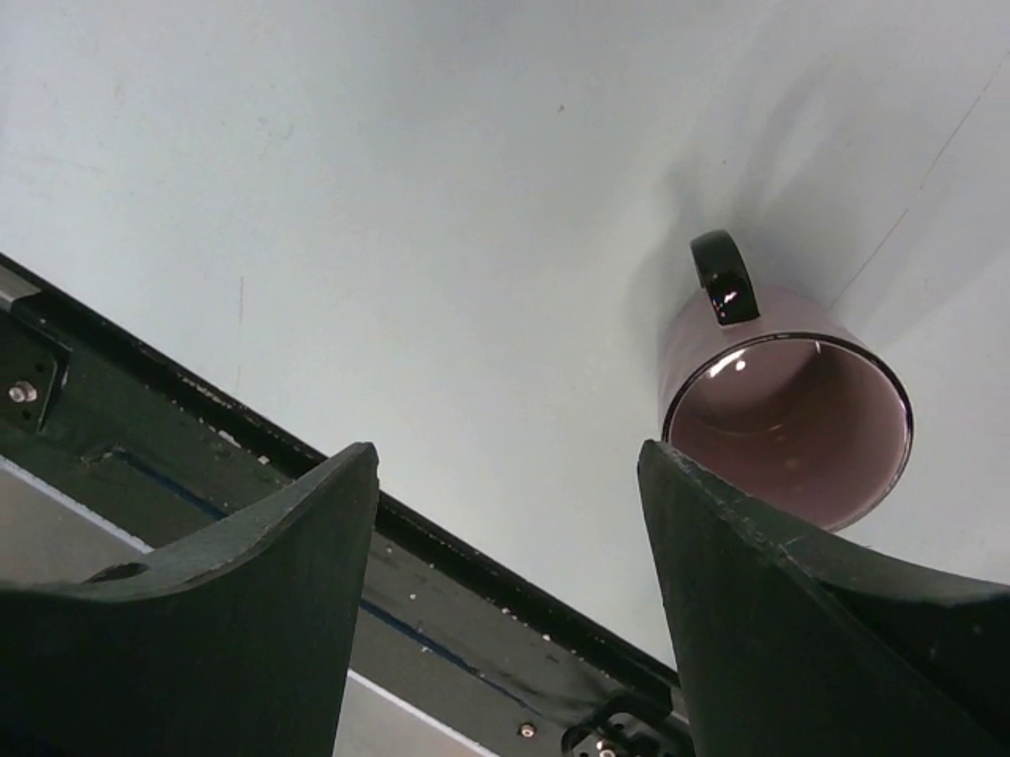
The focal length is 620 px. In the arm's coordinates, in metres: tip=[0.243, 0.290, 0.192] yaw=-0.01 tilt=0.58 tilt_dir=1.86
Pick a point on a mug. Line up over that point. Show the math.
Mug: at (774, 395)
Spot straight below the gripper: (577, 303)
Error right in the picture: about 0.098 m
Error up in the picture: about -0.043 m
Picture right, in the arm's axes = (cos(yaw), sin(yaw)) = (cos(-0.01), sin(-0.01)) = (1.000, -0.010)
Picture up, in the arm's axes = (-sin(yaw), cos(yaw)) = (0.010, 1.000)
Move = error right * picture right + error up * picture up = 0.098 * (1.000, -0.010) + (-0.043) * (0.010, 1.000) = (0.098, -0.044) m
Target = tip + move = (0.243, 0.290) + (0.098, -0.044) = (0.341, 0.246) m
Length of the move = sqrt(0.098^2 + (-0.044)^2) = 0.107 m
Lined up to begin with (within 0.02 m)? 0.107 >= 0.02, so no
